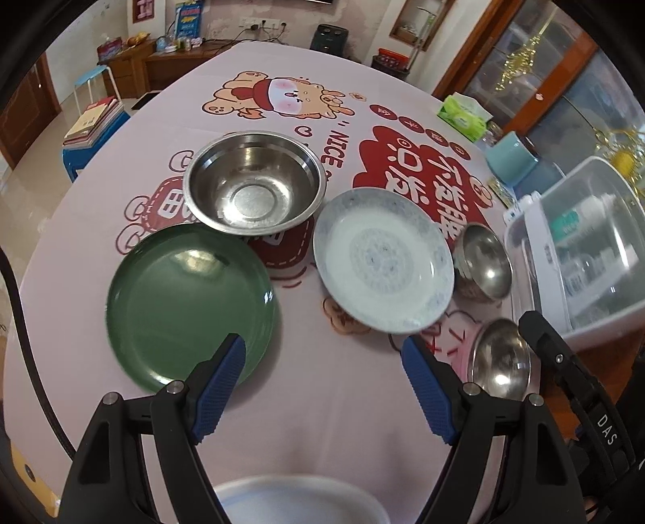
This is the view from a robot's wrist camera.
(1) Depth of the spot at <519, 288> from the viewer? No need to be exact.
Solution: roughly 29 centimetres
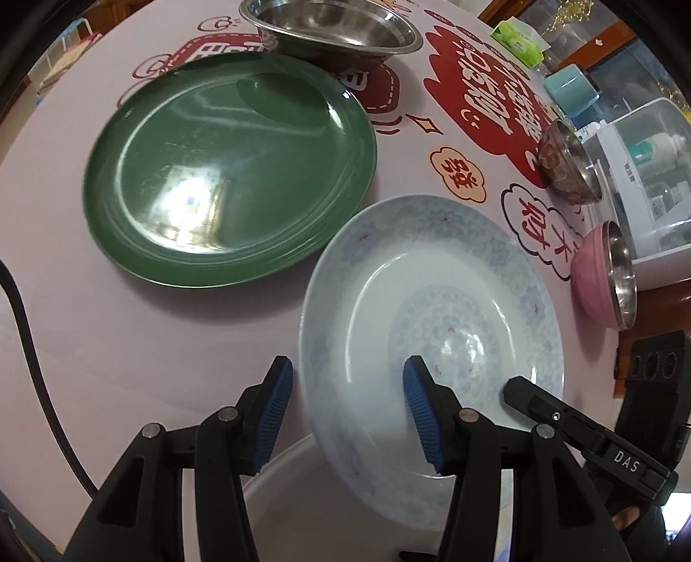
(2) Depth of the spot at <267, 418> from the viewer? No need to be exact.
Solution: roughly 8 centimetres
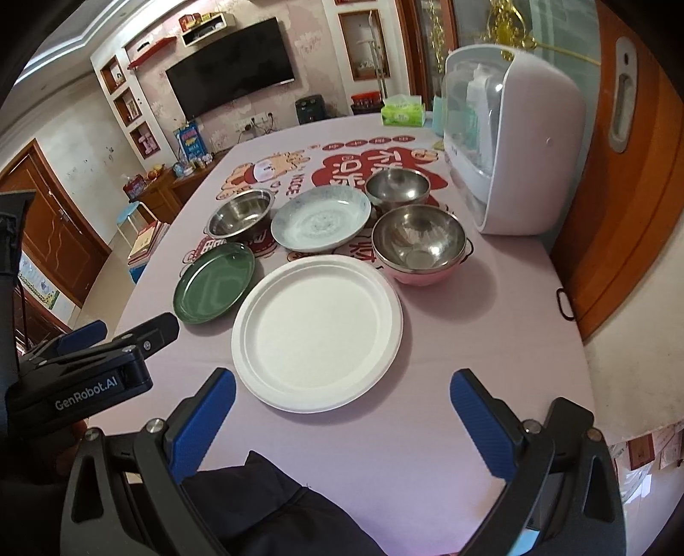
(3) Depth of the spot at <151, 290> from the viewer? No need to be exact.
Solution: roughly 47 centimetres
